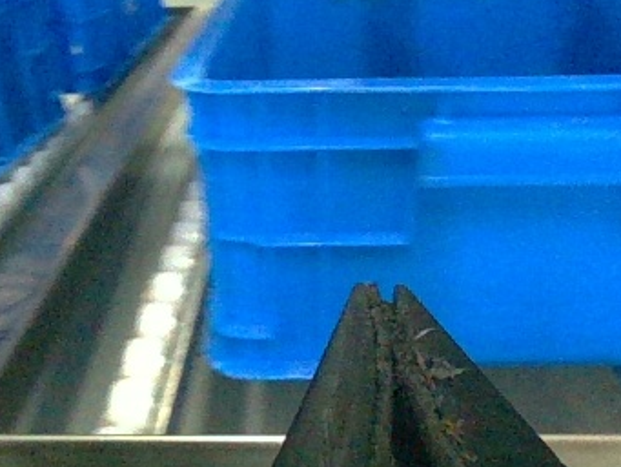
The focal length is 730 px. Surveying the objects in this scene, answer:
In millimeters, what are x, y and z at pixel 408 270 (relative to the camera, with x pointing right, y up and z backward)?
(45, -17, -338)

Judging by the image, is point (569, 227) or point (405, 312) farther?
point (569, 227)

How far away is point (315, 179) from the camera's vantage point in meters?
0.318

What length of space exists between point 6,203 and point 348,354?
1.870ft

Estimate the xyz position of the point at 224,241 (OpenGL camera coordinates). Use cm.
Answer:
(-4.0, -0.4, -33.9)

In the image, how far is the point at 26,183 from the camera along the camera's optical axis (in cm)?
63.6

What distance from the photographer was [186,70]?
35.8cm

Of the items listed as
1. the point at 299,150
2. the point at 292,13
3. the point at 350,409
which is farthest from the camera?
the point at 292,13

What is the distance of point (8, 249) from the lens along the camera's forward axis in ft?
1.692

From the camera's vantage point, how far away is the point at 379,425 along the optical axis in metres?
0.078

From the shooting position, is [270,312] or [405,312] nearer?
[405,312]

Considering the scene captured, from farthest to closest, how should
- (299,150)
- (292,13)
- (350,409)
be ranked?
(292,13), (299,150), (350,409)

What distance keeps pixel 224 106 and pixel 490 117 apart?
117mm

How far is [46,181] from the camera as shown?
63.0 centimetres

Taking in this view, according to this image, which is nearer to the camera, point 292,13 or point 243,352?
point 243,352

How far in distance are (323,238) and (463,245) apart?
0.063 metres

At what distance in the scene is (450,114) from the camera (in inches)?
12.66

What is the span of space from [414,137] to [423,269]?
0.062 meters

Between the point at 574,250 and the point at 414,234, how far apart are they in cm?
7.4

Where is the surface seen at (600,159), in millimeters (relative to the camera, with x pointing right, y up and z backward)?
(124, 32, -312)

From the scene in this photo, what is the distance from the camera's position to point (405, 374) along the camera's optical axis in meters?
0.080

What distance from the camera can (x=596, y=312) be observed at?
35.3 cm

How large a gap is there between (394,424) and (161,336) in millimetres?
381
